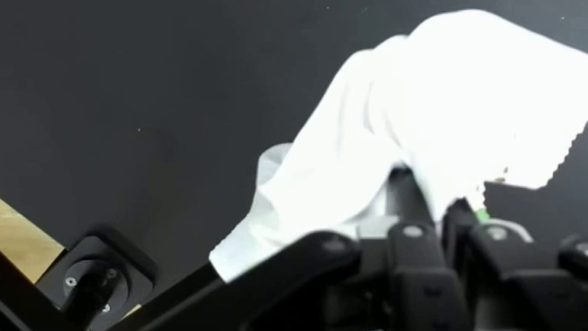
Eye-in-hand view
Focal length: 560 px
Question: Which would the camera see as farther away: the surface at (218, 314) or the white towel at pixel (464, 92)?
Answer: The white towel at pixel (464, 92), I'd say.

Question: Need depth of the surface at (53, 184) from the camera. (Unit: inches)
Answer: About 19.2 in from the camera.

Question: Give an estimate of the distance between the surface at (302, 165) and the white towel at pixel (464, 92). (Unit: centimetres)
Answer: Around 5.1 cm, point to point.

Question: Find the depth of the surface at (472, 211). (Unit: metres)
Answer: It's roughly 0.141 m from the lens.

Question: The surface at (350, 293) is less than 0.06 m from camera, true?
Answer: No.

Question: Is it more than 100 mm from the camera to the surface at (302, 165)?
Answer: Yes.

